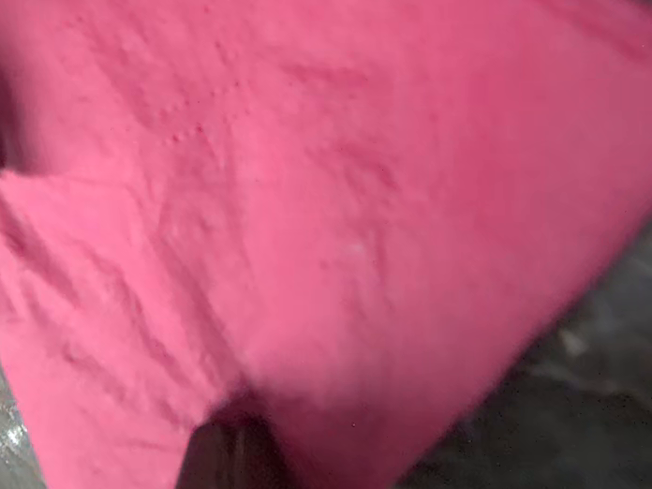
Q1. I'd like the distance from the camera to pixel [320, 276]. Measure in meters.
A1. I'd say 0.074 m.

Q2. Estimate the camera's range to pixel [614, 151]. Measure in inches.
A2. Approximately 2.1 in.

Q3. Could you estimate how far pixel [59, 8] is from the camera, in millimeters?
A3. It's about 72 mm away.

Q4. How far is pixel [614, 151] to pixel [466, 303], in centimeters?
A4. Roughly 2.0 cm.

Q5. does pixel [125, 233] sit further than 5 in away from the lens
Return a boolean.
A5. False

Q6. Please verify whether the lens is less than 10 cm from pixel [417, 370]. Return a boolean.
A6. True

